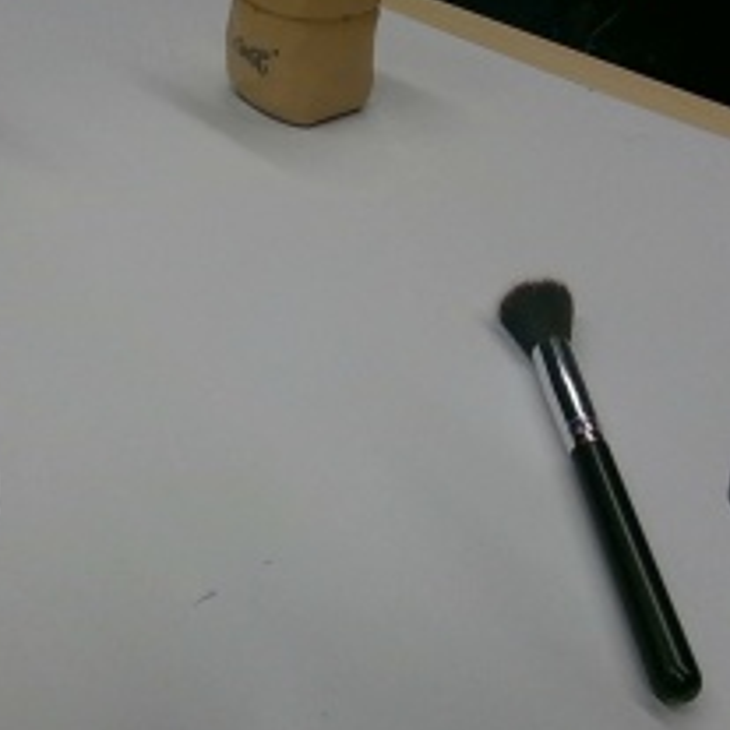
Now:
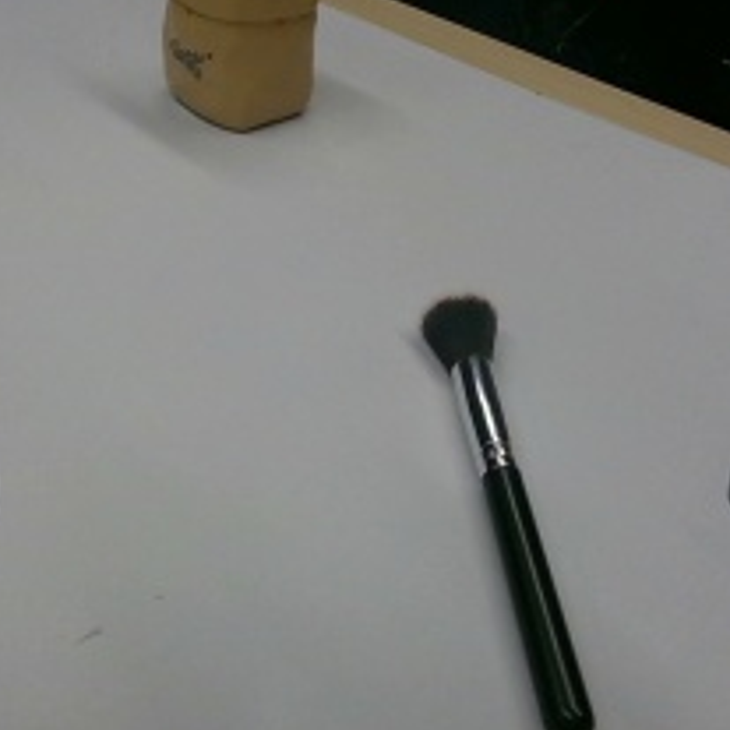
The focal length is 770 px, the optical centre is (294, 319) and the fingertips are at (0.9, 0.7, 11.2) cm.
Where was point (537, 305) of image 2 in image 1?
[609, 286]
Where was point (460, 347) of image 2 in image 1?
[538, 329]
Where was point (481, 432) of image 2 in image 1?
[566, 409]
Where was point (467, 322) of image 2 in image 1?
[545, 305]
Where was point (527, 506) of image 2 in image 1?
[618, 478]
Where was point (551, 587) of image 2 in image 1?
[649, 554]
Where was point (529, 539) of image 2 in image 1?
[623, 509]
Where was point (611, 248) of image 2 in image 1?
[677, 235]
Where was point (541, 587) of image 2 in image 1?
[639, 555]
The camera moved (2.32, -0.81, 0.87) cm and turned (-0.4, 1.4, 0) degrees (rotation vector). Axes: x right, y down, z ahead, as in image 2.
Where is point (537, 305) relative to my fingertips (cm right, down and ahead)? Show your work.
In image 1: (609, 286)
Lens distortion: small
Without the rotation = (609, 286) rotated by (0.4, -1.4, 0) degrees = (587, 281)
Disparity in x = 587 - 537 = 50 px
Pixels from centre = 587 - 294 = 293 px
Depth = (focal length * move right - pixels from centre * move ahead) / disparity = (770 * 2.32 - 293 * 0.87) / 50 = (1786.4 - 254.91) / 50 = 1531.49 / 50 = 30.6 cm
Right of the camera = (x - centre x) * depth / focal length = (537 - 294) * 30.6 / 770 = 9.7 cm
Down from the camera = (y - centre y) * depth / focal length = (305 - 319) * 30.6 / 770 = -0.6 cm
From the fingertips = (right, down, depth) - fingertips = (9.7, -0.6, 30.6) - (0.9, 0.7, 11.2) = (8.8, -1.3, 19.4) cm
Between the fingers? no
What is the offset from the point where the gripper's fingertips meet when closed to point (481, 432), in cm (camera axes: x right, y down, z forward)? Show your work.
In image 1: (566, 409)
Lens distortion: small
Without the rotation = (566, 409) rotated by (0.4, -1.4, 0) degrees = (545, 403)
Disparity in x = 545 - 481 = 64 px
Pixels from centre = 545 - 294 = 251 px
Depth = (focal length * move right - pixels from centre * move ahead) / disparity = (770 * 2.32 - 251 * 0.87) / 64 = (1786.4 - 218.37) / 64 = 1568.03 / 64 = 24.5 cm
Right of the camera = (x - centre x) * depth / focal length = (481 - 294) * 24.5 / 770 = 6.0 cm
Down from the camera = (y - centre y) * depth / focal length = (432 - 319) * 24.5 / 770 = 3.6 cm
From the fingertips = (right, down, depth) - fingertips = (6.0, 3.6, 24.5) - (0.9, 0.7, 11.2) = (5.1, 2.9, 13.3) cm
Between the fingers? no
